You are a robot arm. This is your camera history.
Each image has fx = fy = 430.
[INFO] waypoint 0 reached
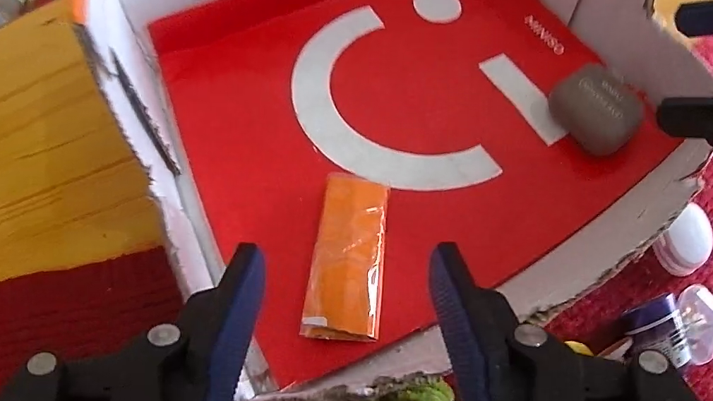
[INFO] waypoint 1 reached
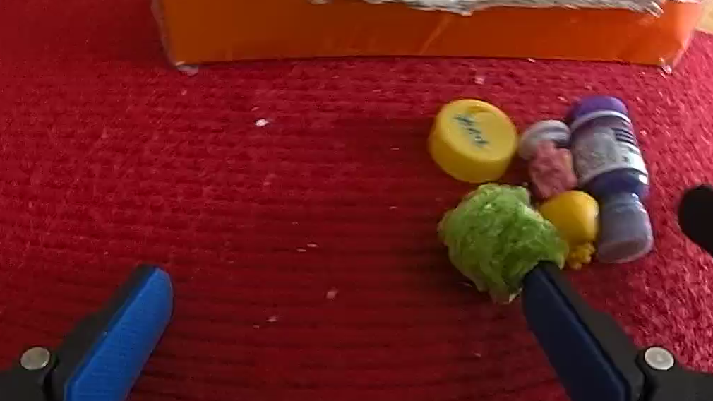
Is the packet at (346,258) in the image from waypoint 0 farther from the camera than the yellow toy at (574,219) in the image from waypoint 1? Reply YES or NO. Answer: YES.
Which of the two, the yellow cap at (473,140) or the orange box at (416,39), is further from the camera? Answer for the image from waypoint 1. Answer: orange box
